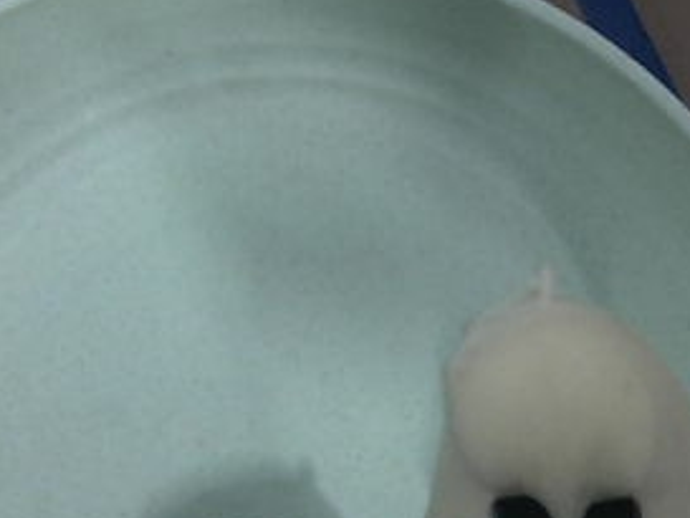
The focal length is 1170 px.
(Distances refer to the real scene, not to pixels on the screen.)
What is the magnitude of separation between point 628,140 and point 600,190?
12mm

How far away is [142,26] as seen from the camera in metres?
0.211

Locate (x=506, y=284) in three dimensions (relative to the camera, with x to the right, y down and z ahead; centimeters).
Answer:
(3.1, 0.5, 22.3)

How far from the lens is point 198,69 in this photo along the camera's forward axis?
8.64 inches

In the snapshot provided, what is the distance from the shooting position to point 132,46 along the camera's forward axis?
0.702 feet

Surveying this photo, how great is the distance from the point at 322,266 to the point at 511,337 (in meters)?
0.050

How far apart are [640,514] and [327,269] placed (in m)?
0.088

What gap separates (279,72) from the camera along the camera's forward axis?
0.721ft

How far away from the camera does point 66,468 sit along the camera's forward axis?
0.746 ft

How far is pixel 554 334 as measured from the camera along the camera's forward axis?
0.183 metres

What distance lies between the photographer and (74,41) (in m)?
0.210

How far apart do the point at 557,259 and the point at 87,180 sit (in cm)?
8.9

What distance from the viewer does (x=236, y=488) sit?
228 millimetres

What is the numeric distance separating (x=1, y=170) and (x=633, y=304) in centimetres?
11.9

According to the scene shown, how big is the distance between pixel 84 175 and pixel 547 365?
0.096 m

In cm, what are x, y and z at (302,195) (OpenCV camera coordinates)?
(-0.8, -1.2, 22.4)

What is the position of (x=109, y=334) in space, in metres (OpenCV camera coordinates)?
(-0.043, 0.014, 0.226)

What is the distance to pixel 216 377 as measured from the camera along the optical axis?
22.6 centimetres
